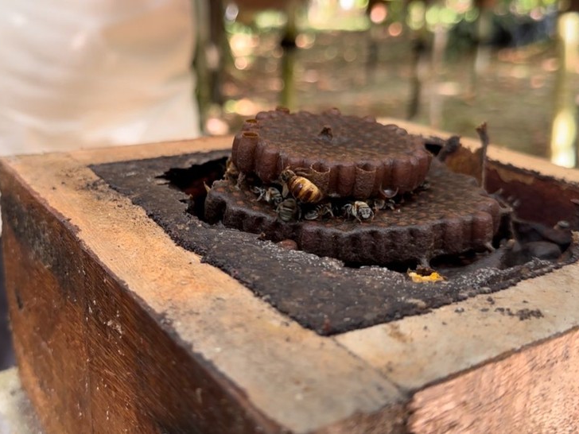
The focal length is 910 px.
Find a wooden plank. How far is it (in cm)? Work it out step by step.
Position in the image: (201, 303)
Endpoints: (7, 160), (386, 420)
Apparent size = sqrt((386 - 7)**2 + (420 - 160)**2) = 460 px
True size ~ 10.6 cm
Distance = focal length * true size / apparent size = 910 * 10.6 / 460 = 21.0 cm
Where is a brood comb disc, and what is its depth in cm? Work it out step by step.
Position in the image: (377, 235)
Endpoints: (205, 216), (499, 223)
Apparent size = sqrt((499 - 205)**2 + (223 - 216)**2) = 294 px
True size ~ 8.5 cm
Distance = focal length * true size / apparent size = 910 * 8.5 / 294 = 26.3 cm
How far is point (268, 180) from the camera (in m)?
0.274
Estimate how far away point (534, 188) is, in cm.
32.2
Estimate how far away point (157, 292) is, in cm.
21.9
